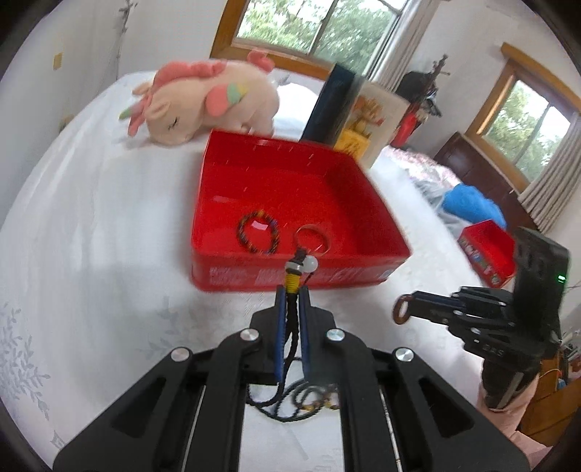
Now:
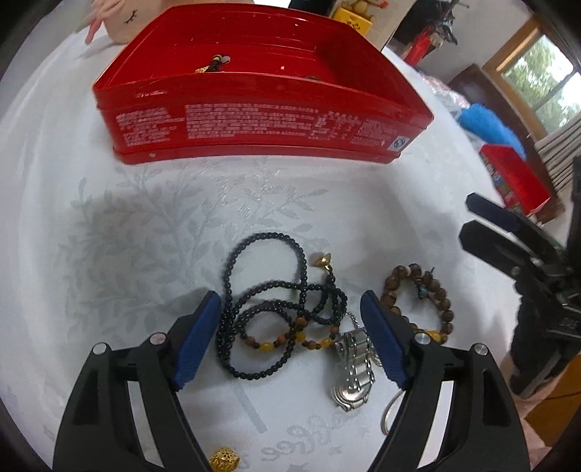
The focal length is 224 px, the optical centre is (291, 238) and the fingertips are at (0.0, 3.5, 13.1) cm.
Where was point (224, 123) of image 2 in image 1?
[280, 278]
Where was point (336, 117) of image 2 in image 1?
[347, 271]
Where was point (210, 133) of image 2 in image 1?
[269, 282]
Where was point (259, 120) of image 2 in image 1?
[300, 276]
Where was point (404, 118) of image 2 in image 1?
[391, 262]
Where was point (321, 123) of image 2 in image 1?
[338, 274]
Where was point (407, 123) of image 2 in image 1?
[392, 263]
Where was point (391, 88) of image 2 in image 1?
[381, 234]
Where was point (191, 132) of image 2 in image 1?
[257, 282]
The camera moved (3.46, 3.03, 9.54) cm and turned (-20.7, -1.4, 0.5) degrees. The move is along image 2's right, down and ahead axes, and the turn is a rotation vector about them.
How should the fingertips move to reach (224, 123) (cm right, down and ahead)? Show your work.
In image 1: (280, 278)
Lens distortion: too large to triangulate
Depth by eye ≈ 11.8 cm
Right of the camera ≈ -4.1 cm
Down from the camera ≈ -7.0 cm
From the fingertips = (right, down, depth) − fingertips = (-4.1, -7.0, 11.8) − (0.0, 3.5, 13.1) = (-4.1, -10.5, -1.3) cm
Between the fingers? no
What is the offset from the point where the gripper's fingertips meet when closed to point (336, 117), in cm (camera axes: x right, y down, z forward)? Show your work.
In image 1: (347, 271)
Lens distortion: too large to triangulate
Depth by eye ≈ 13.0 cm
Right of the camera ≈ 3.0 cm
Down from the camera ≈ -8.0 cm
From the fingertips = (right, down, depth) − fingertips = (3.0, -8.0, 13.0) − (0.0, 3.5, 13.1) = (3.0, -11.5, -0.1) cm
Between the fingers? no
